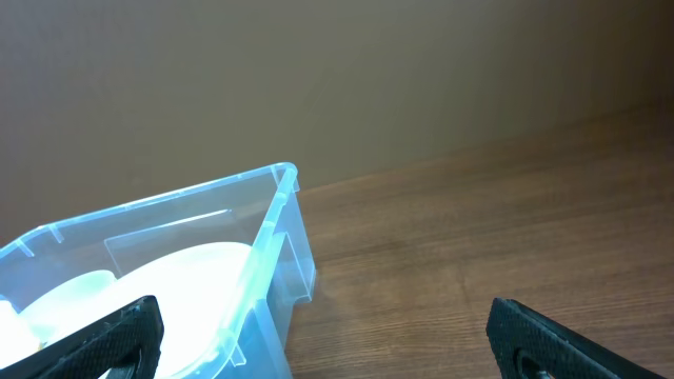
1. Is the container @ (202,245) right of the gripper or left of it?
left
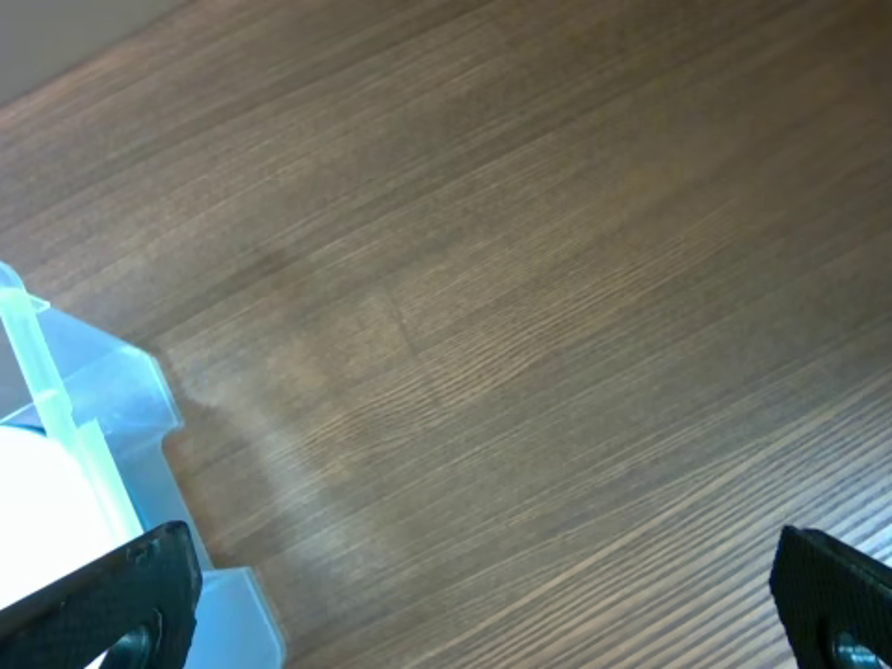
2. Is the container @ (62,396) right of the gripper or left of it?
left
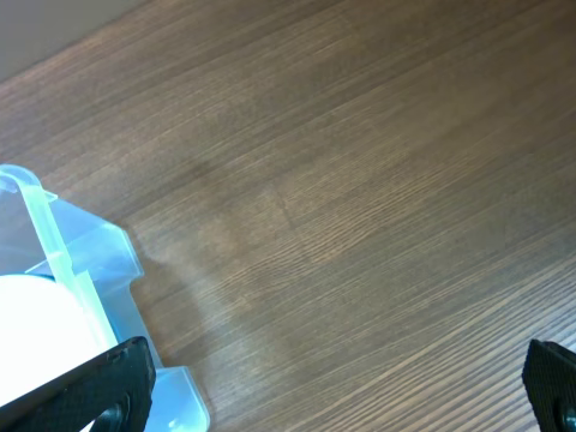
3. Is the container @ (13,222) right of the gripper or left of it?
left
